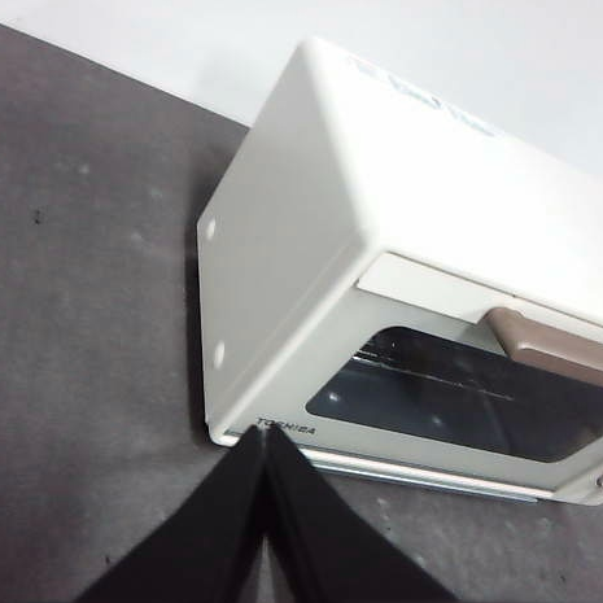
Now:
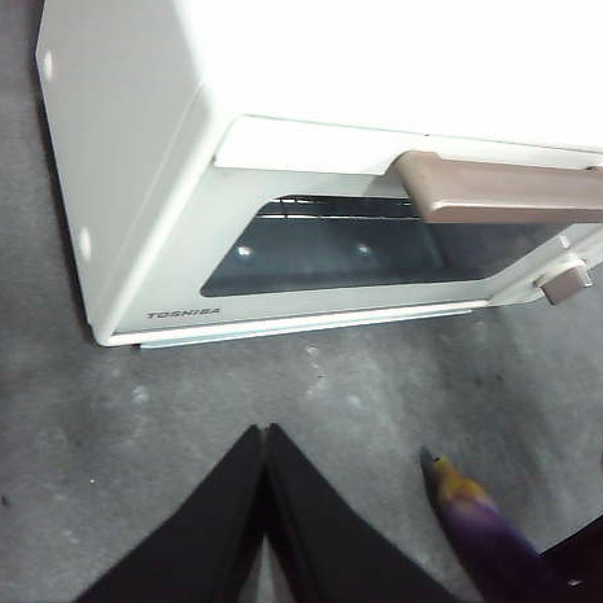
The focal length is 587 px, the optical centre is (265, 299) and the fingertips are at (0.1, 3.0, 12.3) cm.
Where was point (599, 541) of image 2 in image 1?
out of view
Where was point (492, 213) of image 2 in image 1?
[565, 364]
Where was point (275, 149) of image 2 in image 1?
[401, 283]
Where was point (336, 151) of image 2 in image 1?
[445, 294]
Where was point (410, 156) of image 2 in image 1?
[499, 310]
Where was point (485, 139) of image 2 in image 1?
[559, 310]
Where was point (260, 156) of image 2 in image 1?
[389, 286]
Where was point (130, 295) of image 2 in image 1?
[253, 394]
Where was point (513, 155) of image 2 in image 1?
[581, 329]
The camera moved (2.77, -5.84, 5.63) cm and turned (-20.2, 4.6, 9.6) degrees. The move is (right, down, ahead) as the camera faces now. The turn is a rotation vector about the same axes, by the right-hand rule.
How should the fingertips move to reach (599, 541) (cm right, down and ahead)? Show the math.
Same point in image 1: out of view, so can't triangulate
Estimated depth ≈ 30.0 cm
Right of the camera = (x - centre x) * depth / focal length = (599 - 265) * 30.0 / 587 = 17.1 cm
Down from the camera = (y - centre y) * depth / focal length = (541 - 299) * 30.0 / 587 = 12.4 cm
Offset = (right, down, depth) - fingertips = (17.1, 12.4, 30.0) - (0.1, 3.0, 12.3) = (17.0, 9.4, 17.7) cm
Between the fingers? no
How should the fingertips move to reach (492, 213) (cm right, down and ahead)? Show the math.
Same point in image 1: (565, 364)
Lens distortion: small
With the camera's turn undone = (565, 364) rotated by (20.2, -4.6, -9.6) degrees = (507, 108)
Shift in y = 108 - 213 = -105 px
Pixels from centre = 108 - 299 = -191 px
Depth = (focal length * move down - pixels from centre * move ahead) / shift = (587 * (-5.84) - (-191) * 5.63) / (-105) = (-3428.08 - (-1075.33)) / (-105) = -2352.75 / (-105) = 22.4 cm
Right of the camera = (x - centre x) * depth / focal length = (492 - 265) * 22.4 / 587 = 8.7 cm
Down from the camera = (y - centre y) * depth / focal length = (213 - 299) * 22.4 / 587 = -3.3 cm
Offset = (right, down, depth) - fingertips = (8.7, -3.3, 22.4) - (0.1, 3.0, 12.3) = (8.6, -6.3, 10.1) cm
Between the fingers? no
